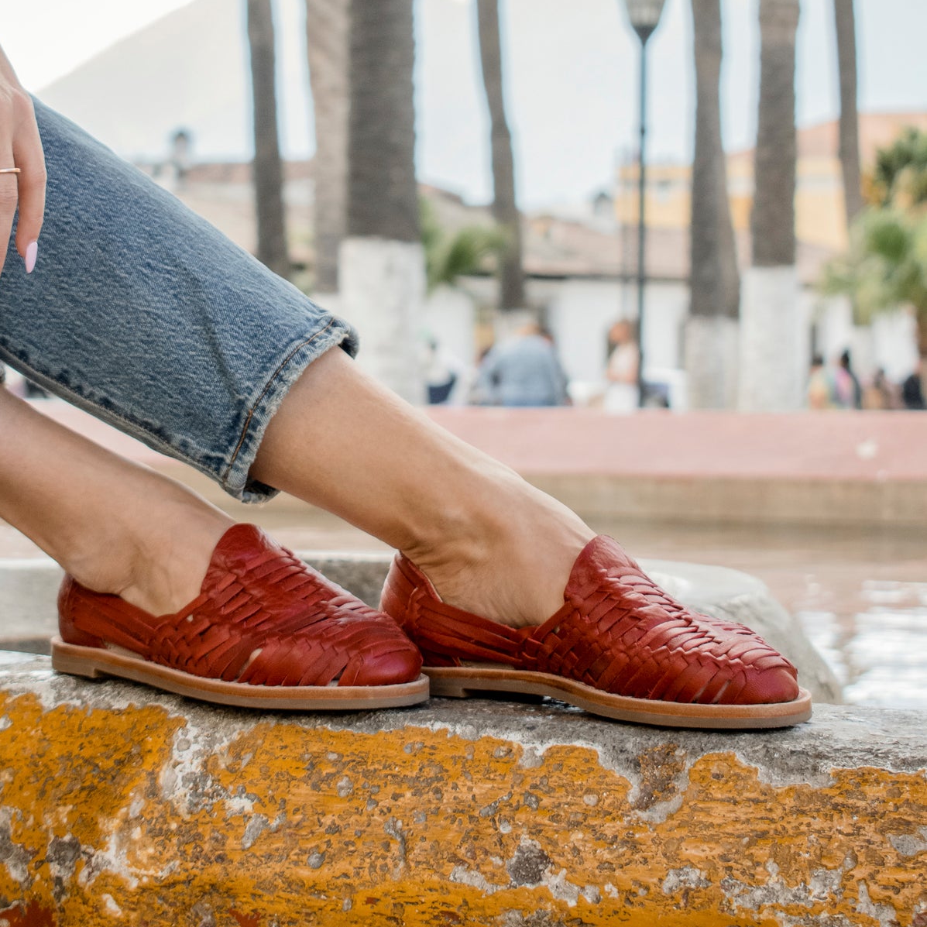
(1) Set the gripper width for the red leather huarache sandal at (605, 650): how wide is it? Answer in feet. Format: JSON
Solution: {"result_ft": 0.3}
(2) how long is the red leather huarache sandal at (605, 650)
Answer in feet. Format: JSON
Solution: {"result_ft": 0.8}
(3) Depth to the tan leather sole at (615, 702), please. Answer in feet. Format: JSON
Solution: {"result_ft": 3.9}
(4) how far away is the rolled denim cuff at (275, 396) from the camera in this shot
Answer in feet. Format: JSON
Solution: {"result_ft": 4.1}
